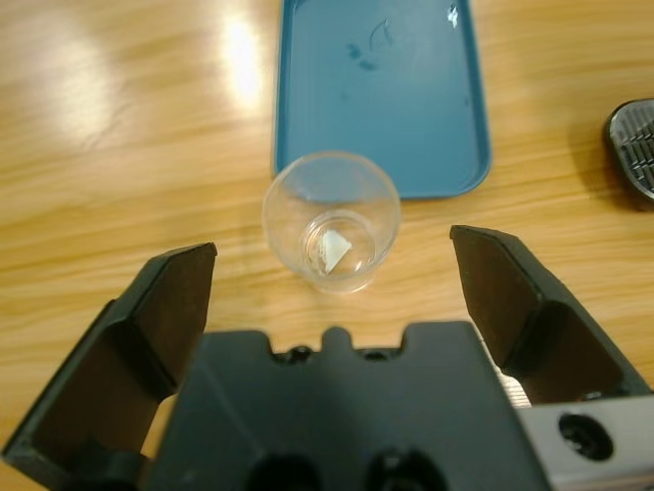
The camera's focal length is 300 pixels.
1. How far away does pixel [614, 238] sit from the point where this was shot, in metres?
Approx. 0.222 m.
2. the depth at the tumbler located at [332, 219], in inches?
Approx. 9.5 in.
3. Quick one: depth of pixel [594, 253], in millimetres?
Approx. 221 mm.
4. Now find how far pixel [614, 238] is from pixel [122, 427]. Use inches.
Approx. 12.0 in.
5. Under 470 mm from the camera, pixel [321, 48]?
Yes.
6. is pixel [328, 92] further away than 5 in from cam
Yes.
